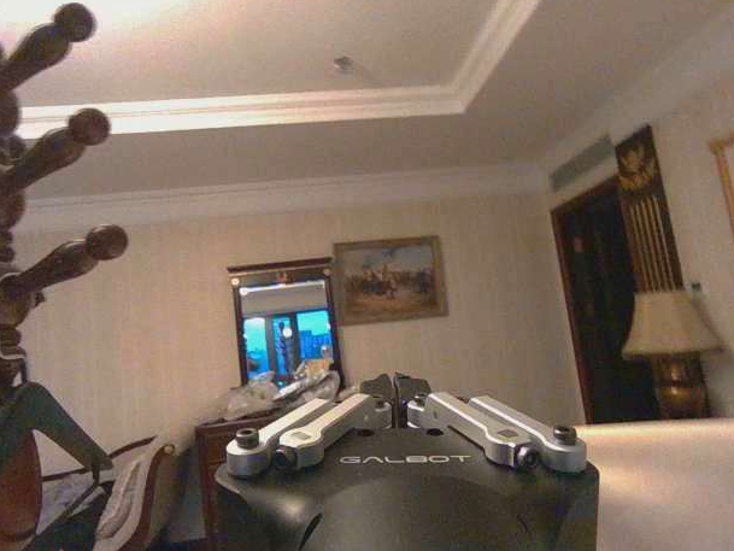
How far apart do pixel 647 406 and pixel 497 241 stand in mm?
1574

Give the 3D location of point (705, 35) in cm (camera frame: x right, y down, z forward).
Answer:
(164.8, -116.8, 230.6)

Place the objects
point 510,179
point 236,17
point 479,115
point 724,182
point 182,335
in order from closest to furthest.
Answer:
point 236,17 < point 724,182 < point 479,115 < point 182,335 < point 510,179

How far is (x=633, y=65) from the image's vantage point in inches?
100.58

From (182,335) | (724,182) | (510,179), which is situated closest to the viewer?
(724,182)

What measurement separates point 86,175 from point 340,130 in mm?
1670

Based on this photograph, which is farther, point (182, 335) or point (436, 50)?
point (182, 335)

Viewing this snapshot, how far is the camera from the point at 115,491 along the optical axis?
101.47 inches

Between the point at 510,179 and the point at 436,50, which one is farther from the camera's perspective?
the point at 510,179

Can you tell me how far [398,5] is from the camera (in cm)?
204.3

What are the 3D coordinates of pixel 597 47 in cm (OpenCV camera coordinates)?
(113.9, -112.8, 234.2)

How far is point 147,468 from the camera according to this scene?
2510mm

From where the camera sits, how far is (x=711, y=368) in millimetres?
2460

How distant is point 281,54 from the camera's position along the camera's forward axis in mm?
2277

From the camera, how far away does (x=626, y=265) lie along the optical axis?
332.3 centimetres

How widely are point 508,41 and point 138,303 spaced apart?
2.87 meters

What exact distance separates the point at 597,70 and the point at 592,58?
154 mm

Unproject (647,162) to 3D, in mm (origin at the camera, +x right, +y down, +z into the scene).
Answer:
(1620, -654, 2729)

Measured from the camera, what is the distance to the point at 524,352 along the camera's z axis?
12.139 feet

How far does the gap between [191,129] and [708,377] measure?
3.08 m

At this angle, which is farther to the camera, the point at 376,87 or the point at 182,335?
the point at 182,335

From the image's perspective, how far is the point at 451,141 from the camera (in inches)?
129.03

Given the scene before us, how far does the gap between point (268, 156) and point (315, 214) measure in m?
0.66
